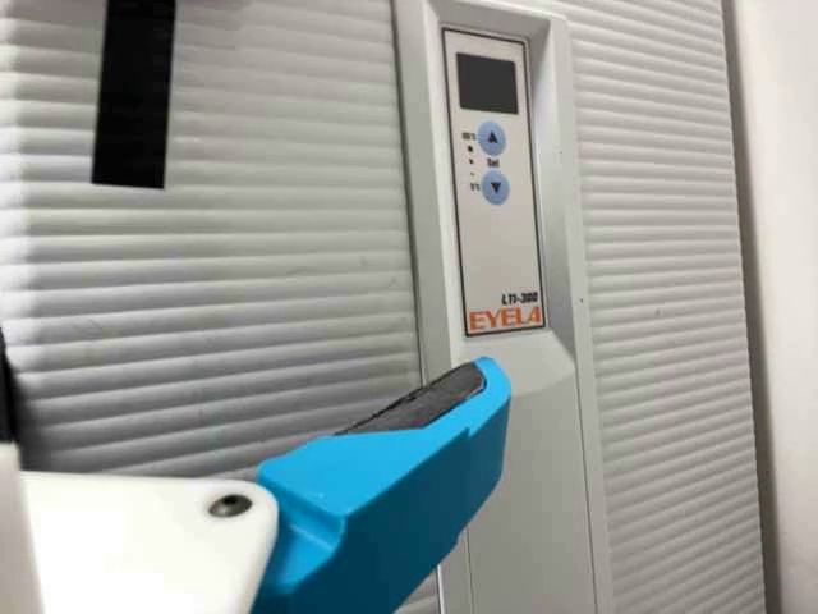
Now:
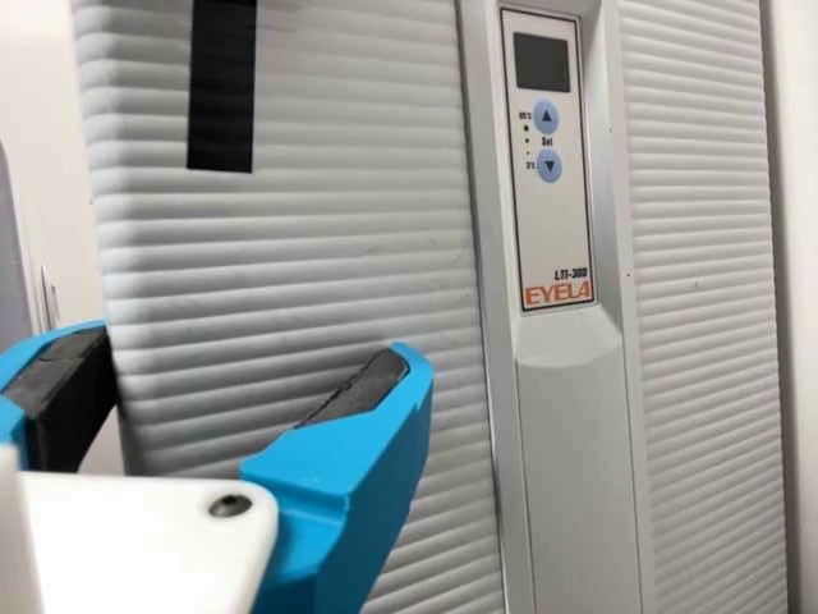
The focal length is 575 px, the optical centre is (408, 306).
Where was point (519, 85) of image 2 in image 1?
[462, 105]
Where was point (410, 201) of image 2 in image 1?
[341, 221]
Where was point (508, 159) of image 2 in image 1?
[449, 178]
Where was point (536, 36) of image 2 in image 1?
[481, 57]
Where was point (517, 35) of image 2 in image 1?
[460, 55]
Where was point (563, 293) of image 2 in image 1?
[511, 318]
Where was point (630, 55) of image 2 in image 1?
[583, 78]
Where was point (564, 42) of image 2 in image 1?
[511, 64]
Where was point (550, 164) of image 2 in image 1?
[496, 185]
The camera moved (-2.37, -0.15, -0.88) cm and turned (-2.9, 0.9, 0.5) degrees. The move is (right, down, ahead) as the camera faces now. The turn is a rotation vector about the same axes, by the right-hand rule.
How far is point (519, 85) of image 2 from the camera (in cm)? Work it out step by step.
In image 1: (462, 105)
Lens distortion: small
With the camera's turn undone = (462, 105) rotated by (2.9, -0.9, -0.5) degrees = (452, 72)
Disparity in x = 452 - 519 = -67 px
Pixels from centre = 452 - 408 = 44 px
Depth = (focal length * move right - pixels from centre * move ahead) / disparity = (575 * (-2.37) - 44 * (-0.88)) / (-67) = (-1362.75 - (-38.72)) / (-67) = -1324.03 / (-67) = 19.8 cm
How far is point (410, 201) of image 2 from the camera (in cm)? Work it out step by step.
In image 1: (341, 221)
Lens distortion: small
With the camera's turn undone = (341, 221) rotated by (2.9, -0.9, -0.5) degrees = (330, 191)
Disparity in x = 330 - 410 = -80 px
Pixels from centre = 330 - 408 = -78 px
Depth = (focal length * move right - pixels from centre * move ahead) / disparity = (575 * (-2.37) - (-78) * (-0.88)) / (-80) = (-1362.75 - 68.64) / (-80) = -1431.39 / (-80) = 17.9 cm
